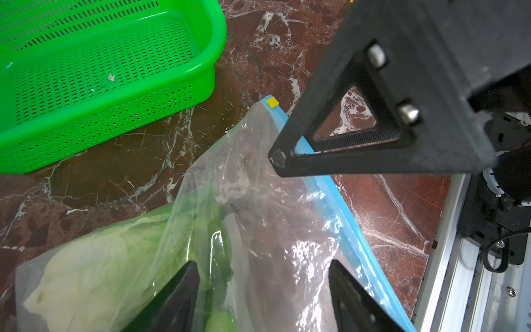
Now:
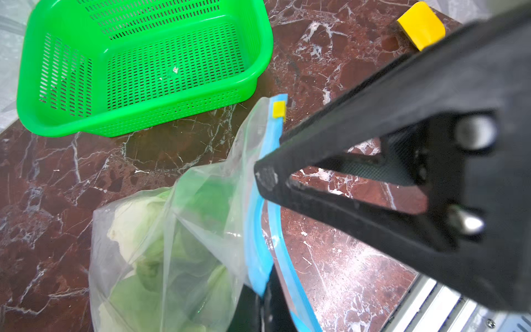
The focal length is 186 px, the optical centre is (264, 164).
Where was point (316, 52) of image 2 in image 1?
[275, 42]
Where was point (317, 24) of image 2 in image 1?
[271, 14]
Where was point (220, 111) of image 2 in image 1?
[175, 118]
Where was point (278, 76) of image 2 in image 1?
[238, 70]
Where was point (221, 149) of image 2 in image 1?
[182, 162]
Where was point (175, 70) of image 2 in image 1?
[111, 77]
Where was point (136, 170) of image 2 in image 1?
[68, 210]
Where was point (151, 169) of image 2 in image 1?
[91, 204]
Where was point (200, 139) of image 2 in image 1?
[153, 155]
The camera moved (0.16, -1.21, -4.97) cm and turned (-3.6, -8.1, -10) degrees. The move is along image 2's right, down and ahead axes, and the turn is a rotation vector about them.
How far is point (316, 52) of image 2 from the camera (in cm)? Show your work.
In image 1: (275, 42)
Lens distortion: small, but non-square pixels can throw off triangulation
Depth ≈ 36.3 cm
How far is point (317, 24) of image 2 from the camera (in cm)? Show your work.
In image 1: (271, 14)
Lens distortion: small, but non-square pixels can throw off triangulation
Depth ≈ 37.9 cm
